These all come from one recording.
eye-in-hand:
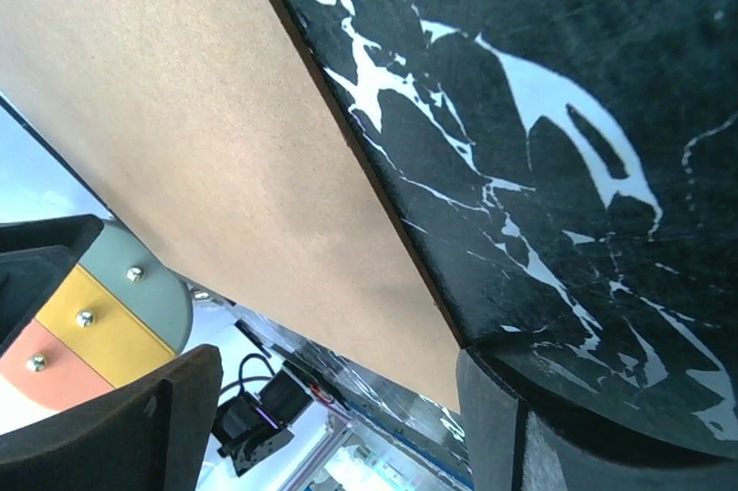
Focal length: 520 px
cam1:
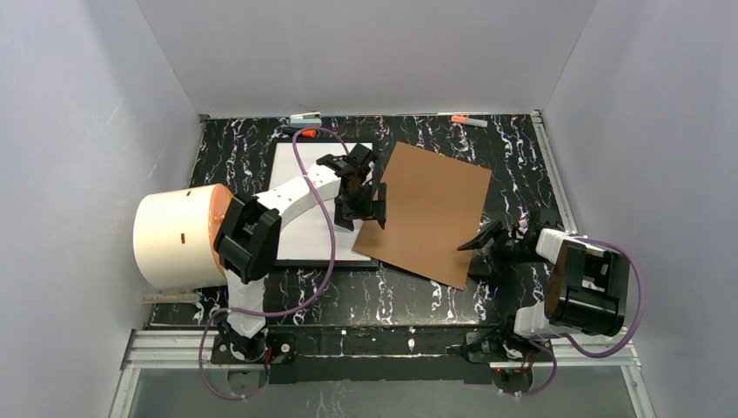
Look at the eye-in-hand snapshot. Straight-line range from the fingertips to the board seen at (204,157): 84 millimeters.
